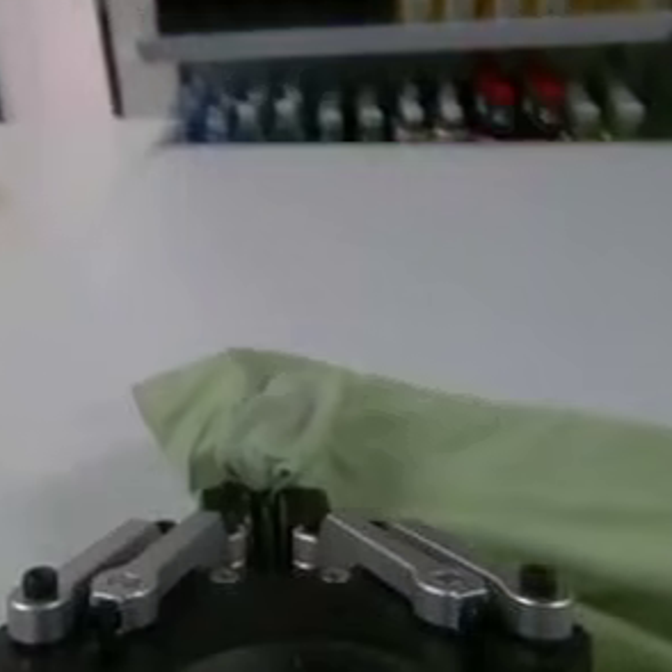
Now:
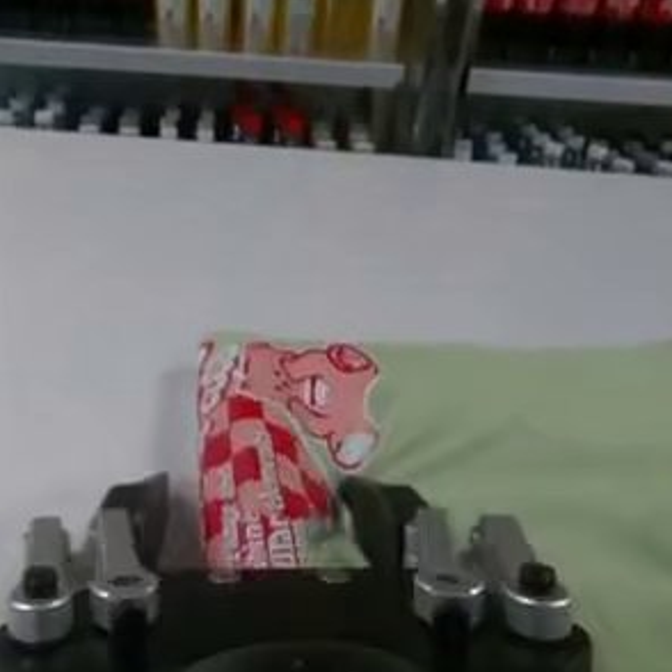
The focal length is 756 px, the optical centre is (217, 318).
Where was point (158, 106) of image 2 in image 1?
[396, 82]
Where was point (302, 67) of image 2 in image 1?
[559, 27]
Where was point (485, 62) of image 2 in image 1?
out of view
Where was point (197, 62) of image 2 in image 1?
[442, 36]
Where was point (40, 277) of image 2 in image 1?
[480, 316]
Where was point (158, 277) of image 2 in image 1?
[600, 311]
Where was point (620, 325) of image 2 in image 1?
out of view
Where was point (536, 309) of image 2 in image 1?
out of view
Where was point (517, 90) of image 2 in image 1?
out of view
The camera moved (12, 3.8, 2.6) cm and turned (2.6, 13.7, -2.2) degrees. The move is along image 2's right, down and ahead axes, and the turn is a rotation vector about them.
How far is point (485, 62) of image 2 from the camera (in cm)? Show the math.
Match in image 1: out of view, so can't triangulate
Depth ≈ 130.6 cm
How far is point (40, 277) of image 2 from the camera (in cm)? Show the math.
Match in image 1: (480, 316)
Lens distortion: small
Without the rotation = (480, 316) rotated by (-2.6, -13.7, 2.2) degrees = (289, 356)
Parallax in x = 289 − 40 = 249 px
Pixels from centre = 289 − 217 = 72 px
Depth = (focal length × move right − pixels from centre × move ahead) / parallax = (756 × 12 − 72 × 2.6) / 249 = (9072 − 187.2) / 249 = 8884.8 / 249 = 35.7 cm
